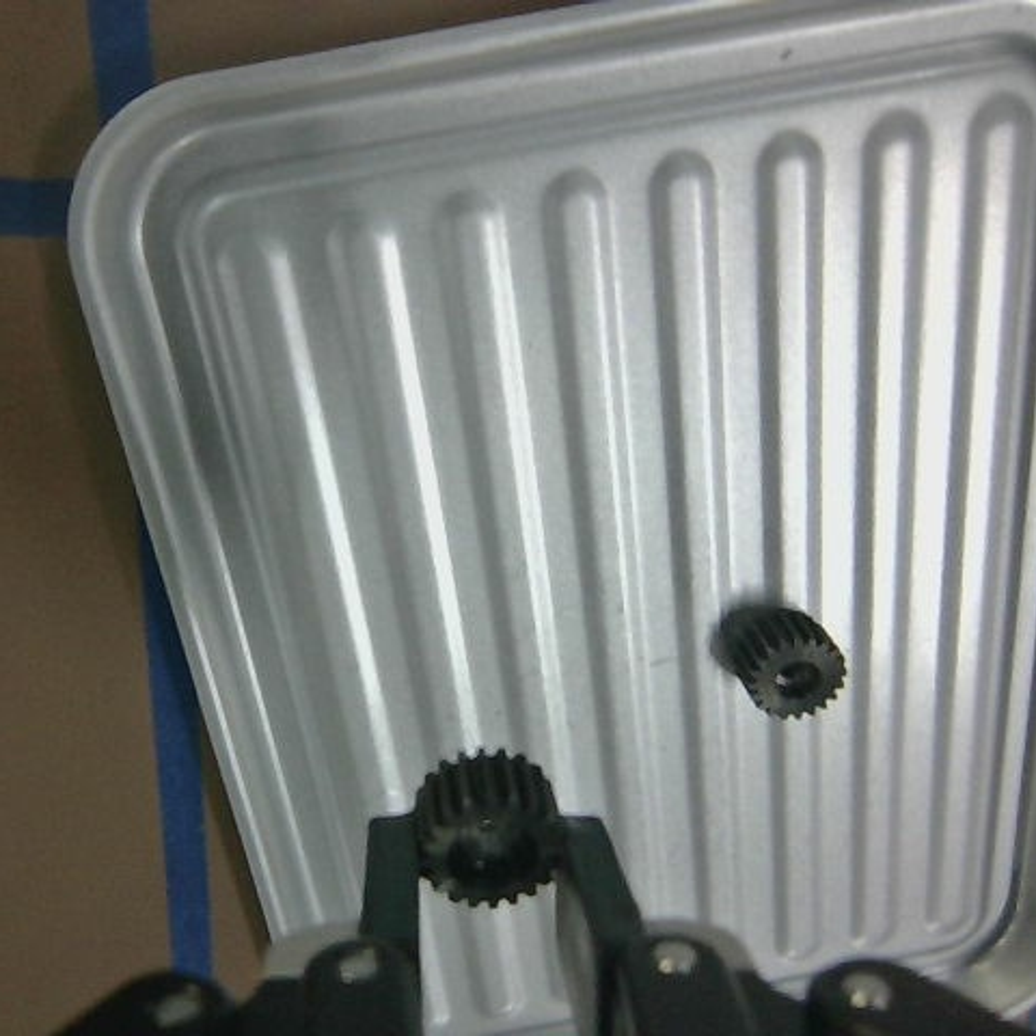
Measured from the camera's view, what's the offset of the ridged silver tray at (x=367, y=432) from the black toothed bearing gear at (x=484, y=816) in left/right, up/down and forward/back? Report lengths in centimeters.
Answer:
1.9 cm to the left, 6.0 cm up, 5.4 cm forward
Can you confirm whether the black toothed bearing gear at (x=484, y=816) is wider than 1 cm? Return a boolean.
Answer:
true
